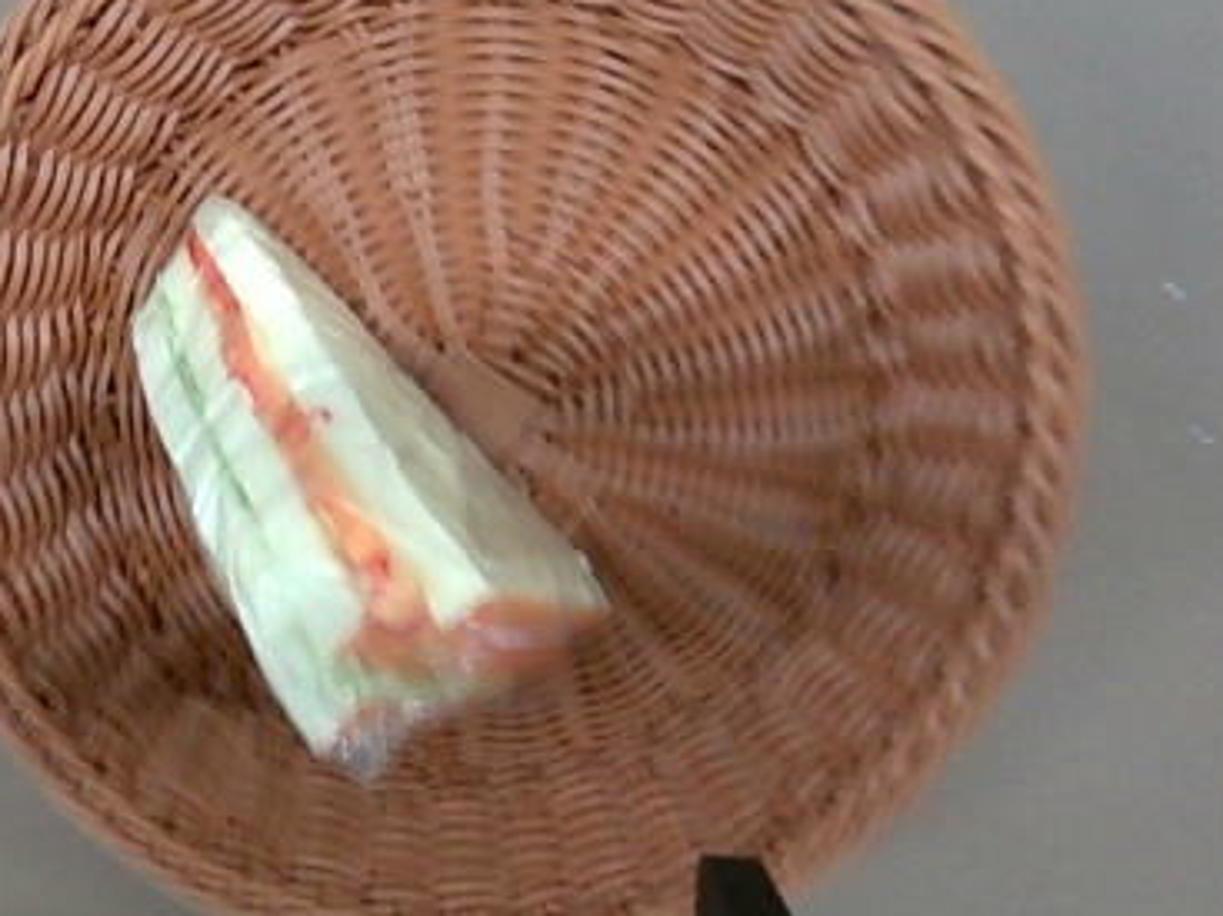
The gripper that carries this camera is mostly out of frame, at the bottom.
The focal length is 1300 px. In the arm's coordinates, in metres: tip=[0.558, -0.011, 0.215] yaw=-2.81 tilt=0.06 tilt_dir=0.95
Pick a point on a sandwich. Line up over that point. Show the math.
Sandwich: at (351, 494)
Going straight down, the gripper lands at: (380, 628)
Gap right in the picture: about -0.007 m
Gap up in the picture: about 0.023 m
Picture right, in the arm's axes = (cos(yaw), sin(yaw)) = (cos(-2.81), sin(-2.81)) = (-0.946, -0.326)
Picture up, in the arm's axes = (-sin(yaw), cos(yaw)) = (0.326, -0.946)
Move = gap right * picture right + gap up * picture up = -0.007 * (-0.946, -0.326) + 0.023 * (0.326, -0.946) = (0.014, -0.019) m
Goal = tip + move = (0.558, -0.011) + (0.014, -0.019) = (0.572, -0.030) m
Length of the move = sqrt(0.014^2 + (-0.019)^2) = 0.024 m
Lined up before moving (within 0.02 m)? 0.024 >= 0.02, so no
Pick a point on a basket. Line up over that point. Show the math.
Basket: at (848, 81)
Going straight down, the gripper lands at: (380, 628)
Gap right in the picture: about 0.109 m
Gap up in the picture: about 0.111 m
Picture right, in the arm's axes = (cos(yaw), sin(yaw)) = (cos(-2.81), sin(-2.81)) = (-0.946, -0.326)
Picture up, in the arm's axes = (-sin(yaw), cos(yaw)) = (0.326, -0.946)
Move = gap right * picture right + gap up * picture up = 0.109 * (-0.946, -0.326) + 0.111 * (0.326, -0.946) = (-0.067, -0.141) m
Goal = tip + move = (0.558, -0.011) + (-0.067, -0.141) = (0.491, -0.152) m
Length of the move = sqrt((-0.067)^2 + (-0.141)^2) = 0.156 m
Lined up before moving (within 0.02 m)? 0.156 >= 0.02, so no
